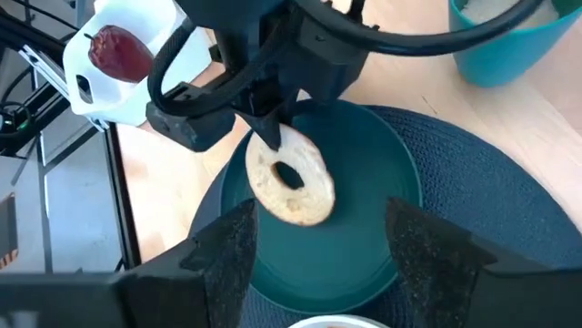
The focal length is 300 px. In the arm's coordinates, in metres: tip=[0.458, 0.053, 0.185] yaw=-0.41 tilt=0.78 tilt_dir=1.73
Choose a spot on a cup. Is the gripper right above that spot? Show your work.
Cup: at (492, 64)
Going straight down, the gripper lands at: (396, 233)
Error right in the image ~ 0.086 m
Error up in the image ~ 0.118 m
Image right, in the arm's axes = (cos(yaw), sin(yaw)) = (cos(-0.41), sin(-0.41)) = (0.917, -0.399)
Image up, in the arm's axes = (-sin(yaw), cos(yaw)) = (0.399, 0.917)
Move = error right * image right + error up * image up = 0.086 * (0.917, -0.399) + 0.118 * (0.399, 0.917) = (0.126, 0.074) m
Target = tip + move = (0.458, 0.053) + (0.126, 0.074) = (0.584, 0.127) m
Length of the move = sqrt(0.126**2 + 0.074**2) = 0.146 m
Lined up (within 0.02 m)? 0.146 >= 0.02, so no
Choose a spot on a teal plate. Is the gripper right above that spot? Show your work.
Teal plate: at (326, 269)
Going straight down, the gripper lands at: (396, 233)
Error right in the image ~ -0.064 m
Error up in the image ~ -0.032 m
Image right, in the arm's axes = (cos(yaw), sin(yaw)) = (cos(-0.41), sin(-0.41)) = (0.917, -0.399)
Image up, in the arm's axes = (-sin(yaw), cos(yaw)) = (0.399, 0.917)
Move = error right * image right + error up * image up = -0.064 * (0.917, -0.399) + (-0.032) * (0.399, 0.917) = (-0.071, -0.004) m
Target = tip + move = (0.458, 0.053) + (-0.071, -0.004) = (0.387, 0.049) m
Length of the move = sqrt((-0.071)**2 + (-0.004)**2) = 0.071 m
Lined up (within 0.02 m)? 0.071 >= 0.02, so no
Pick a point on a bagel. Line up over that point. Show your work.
Bagel: at (302, 205)
Going straight down, the gripper lands at: (396, 233)
Error right in the image ~ -0.079 m
Error up in the image ~ 0.027 m
Image right, in the arm's axes = (cos(yaw), sin(yaw)) = (cos(-0.41), sin(-0.41)) = (0.917, -0.399)
Image up, in the arm's axes = (-sin(yaw), cos(yaw)) = (0.399, 0.917)
Move = error right * image right + error up * image up = -0.079 * (0.917, -0.399) + 0.027 * (0.399, 0.917) = (-0.062, 0.056) m
Target = tip + move = (0.458, 0.053) + (-0.062, 0.056) = (0.396, 0.109) m
Length of the move = sqrt((-0.062)**2 + 0.056**2) = 0.084 m
Lined up to begin with (within 0.02 m)? 0.084 >= 0.02, so no
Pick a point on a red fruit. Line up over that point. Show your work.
Red fruit: at (120, 55)
Going straight down, the gripper lands at: (396, 233)
Error right in the image ~ -0.320 m
Error up in the image ~ 0.235 m
Image right, in the arm's axes = (cos(yaw), sin(yaw)) = (cos(-0.41), sin(-0.41)) = (0.917, -0.399)
Image up, in the arm's axes = (-sin(yaw), cos(yaw)) = (0.399, 0.917)
Move = error right * image right + error up * image up = -0.320 * (0.917, -0.399) + 0.235 * (0.399, 0.917) = (-0.200, 0.343) m
Target = tip + move = (0.458, 0.053) + (-0.200, 0.343) = (0.258, 0.396) m
Length of the move = sqrt((-0.200)**2 + 0.343**2) = 0.397 m
Lined up to begin with (within 0.02 m)? 0.397 >= 0.02, so no
